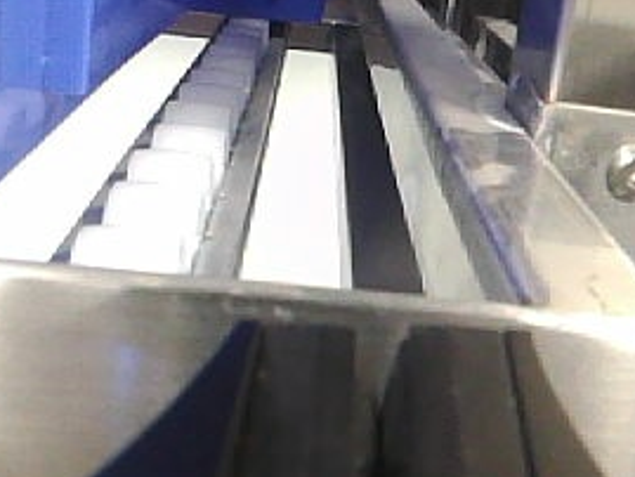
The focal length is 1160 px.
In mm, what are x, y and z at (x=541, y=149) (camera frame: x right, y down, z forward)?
(52, -20, 266)

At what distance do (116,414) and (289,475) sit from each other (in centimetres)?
2.1

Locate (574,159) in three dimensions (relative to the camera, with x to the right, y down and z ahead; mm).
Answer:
(60, -19, 270)

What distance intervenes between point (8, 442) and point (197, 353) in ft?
0.062

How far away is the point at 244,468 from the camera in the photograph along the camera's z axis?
8.5 cm

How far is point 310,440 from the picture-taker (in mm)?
90

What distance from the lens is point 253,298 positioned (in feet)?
0.330

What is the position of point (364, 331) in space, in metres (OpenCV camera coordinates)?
(0.004, 0.008, 0.099)

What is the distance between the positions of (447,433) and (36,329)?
1.40 inches

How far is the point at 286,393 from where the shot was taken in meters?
0.093

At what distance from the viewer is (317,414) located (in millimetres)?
93

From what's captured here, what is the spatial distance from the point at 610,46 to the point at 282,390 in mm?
188

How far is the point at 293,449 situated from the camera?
88mm

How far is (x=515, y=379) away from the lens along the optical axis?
0.316ft

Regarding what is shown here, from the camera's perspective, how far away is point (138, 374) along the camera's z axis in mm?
98

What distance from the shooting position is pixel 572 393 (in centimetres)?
10.3
